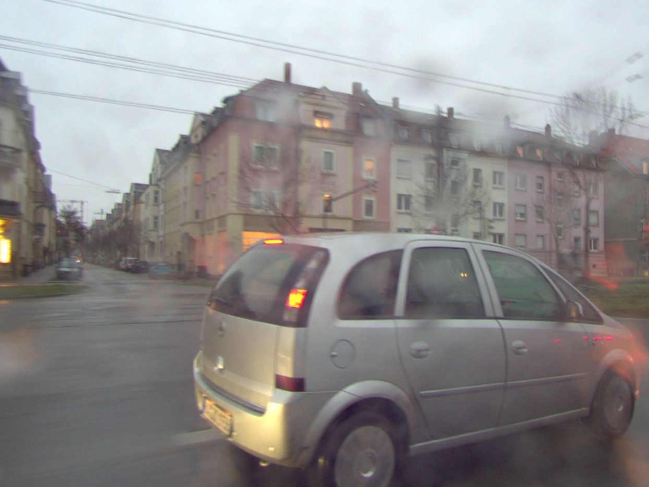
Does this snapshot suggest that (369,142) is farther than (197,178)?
No

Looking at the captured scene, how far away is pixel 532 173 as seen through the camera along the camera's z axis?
55.7 metres

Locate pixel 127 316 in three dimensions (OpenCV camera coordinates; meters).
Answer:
(-3.98, 1.42, 10.38)

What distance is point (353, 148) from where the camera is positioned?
45.7m

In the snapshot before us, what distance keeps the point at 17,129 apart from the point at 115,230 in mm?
39469

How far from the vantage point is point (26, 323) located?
9.13 metres

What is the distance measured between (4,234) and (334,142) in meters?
25.4

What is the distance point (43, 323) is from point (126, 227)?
5938 cm

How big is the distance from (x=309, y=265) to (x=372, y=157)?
146 ft

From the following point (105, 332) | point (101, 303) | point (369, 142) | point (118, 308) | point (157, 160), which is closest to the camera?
point (105, 332)

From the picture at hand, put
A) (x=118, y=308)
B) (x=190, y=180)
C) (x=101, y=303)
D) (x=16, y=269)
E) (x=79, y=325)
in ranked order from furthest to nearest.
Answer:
(x=190, y=180) > (x=16, y=269) > (x=101, y=303) > (x=118, y=308) > (x=79, y=325)

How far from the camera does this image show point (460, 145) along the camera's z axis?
50.6 metres

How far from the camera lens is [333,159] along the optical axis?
143 ft

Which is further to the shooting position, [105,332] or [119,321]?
[119,321]

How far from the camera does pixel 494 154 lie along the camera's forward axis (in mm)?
53298

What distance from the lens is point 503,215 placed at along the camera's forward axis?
5364 cm

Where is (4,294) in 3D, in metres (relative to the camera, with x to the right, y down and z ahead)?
(-14.97, 2.26, 24.11)

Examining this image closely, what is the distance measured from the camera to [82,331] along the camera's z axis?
28.2 feet

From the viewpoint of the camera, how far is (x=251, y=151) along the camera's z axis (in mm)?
41280

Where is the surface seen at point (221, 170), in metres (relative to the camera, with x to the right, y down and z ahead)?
(-8.57, -5.85, 42.62)

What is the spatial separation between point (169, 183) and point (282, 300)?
6443cm

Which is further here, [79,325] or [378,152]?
[378,152]

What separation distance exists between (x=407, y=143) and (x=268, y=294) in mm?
47283
